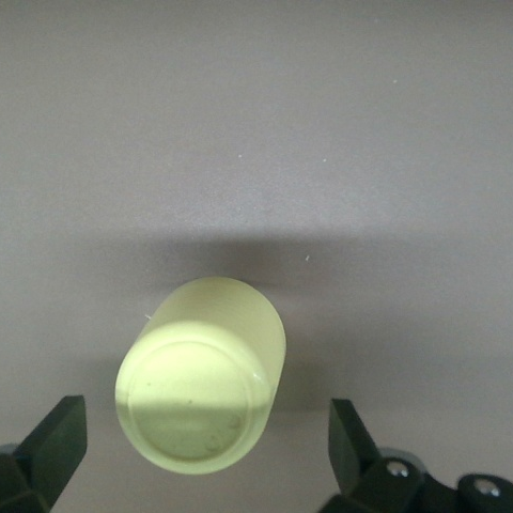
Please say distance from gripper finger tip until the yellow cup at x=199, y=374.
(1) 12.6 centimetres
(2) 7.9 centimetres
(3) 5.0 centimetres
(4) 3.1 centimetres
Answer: 4
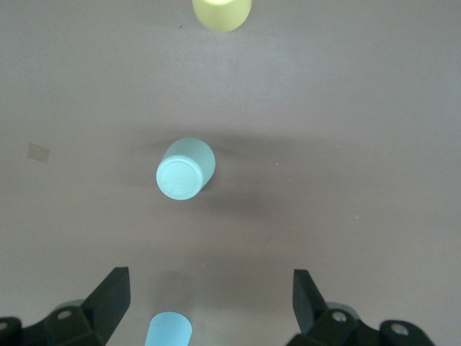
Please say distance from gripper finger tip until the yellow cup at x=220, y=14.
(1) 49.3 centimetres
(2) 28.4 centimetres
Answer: 2
